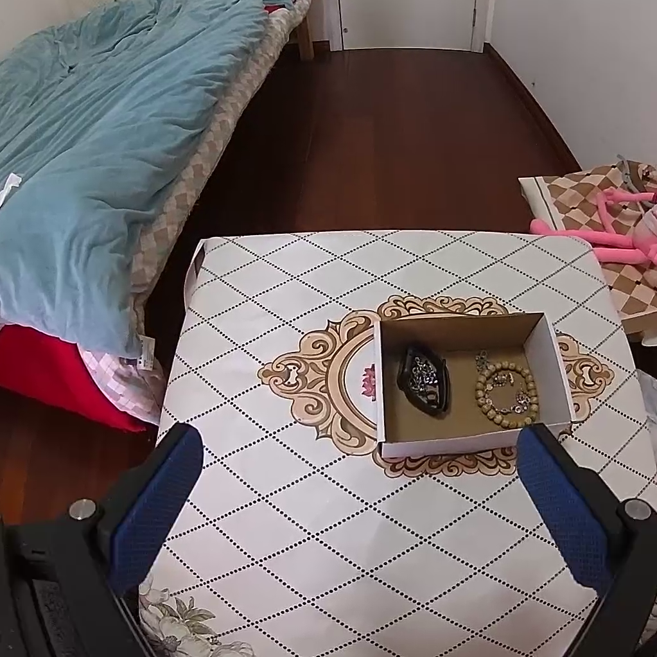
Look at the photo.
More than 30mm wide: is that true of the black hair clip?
yes
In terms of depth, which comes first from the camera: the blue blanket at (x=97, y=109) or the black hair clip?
the black hair clip
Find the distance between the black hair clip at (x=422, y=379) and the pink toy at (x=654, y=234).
approximately 706mm
